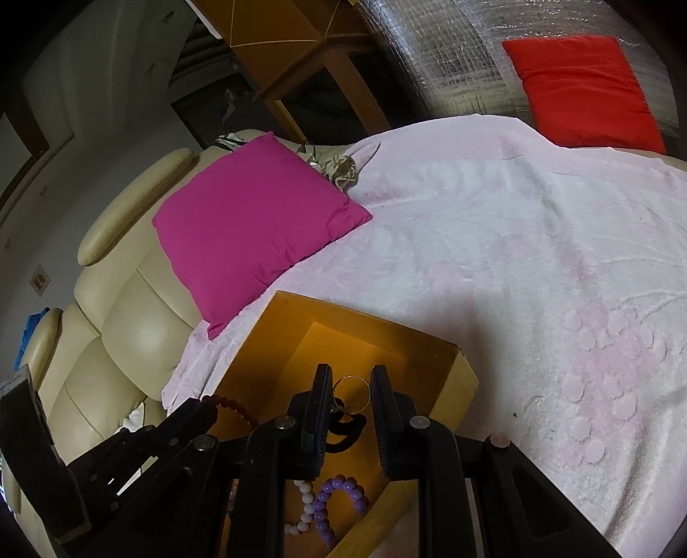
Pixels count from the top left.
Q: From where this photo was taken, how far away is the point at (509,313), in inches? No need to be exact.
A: Maybe 8 inches.
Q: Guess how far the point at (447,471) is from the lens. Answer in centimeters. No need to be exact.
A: Roughly 6 centimeters.
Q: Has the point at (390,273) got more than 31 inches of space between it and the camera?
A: No
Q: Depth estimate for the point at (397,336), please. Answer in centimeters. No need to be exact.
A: Somewhere near 17 centimeters.
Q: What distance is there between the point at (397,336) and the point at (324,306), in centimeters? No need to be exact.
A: I get 7 centimeters.
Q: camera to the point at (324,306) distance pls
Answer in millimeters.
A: Somewhere near 214 millimeters.
